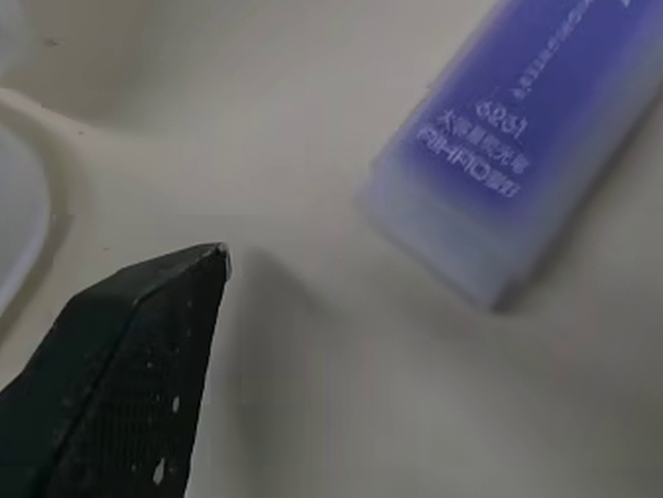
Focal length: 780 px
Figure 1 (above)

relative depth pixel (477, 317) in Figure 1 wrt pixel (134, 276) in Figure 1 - 2.4cm
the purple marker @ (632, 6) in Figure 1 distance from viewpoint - 9.6cm
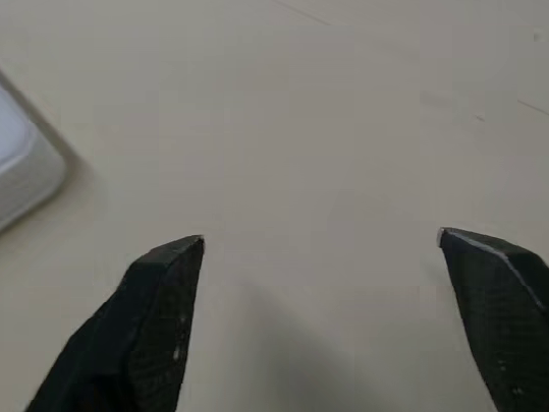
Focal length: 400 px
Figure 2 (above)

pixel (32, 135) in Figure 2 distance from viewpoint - 18.2cm
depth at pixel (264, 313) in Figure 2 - 12.6cm
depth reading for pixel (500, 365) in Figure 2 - 7.3cm
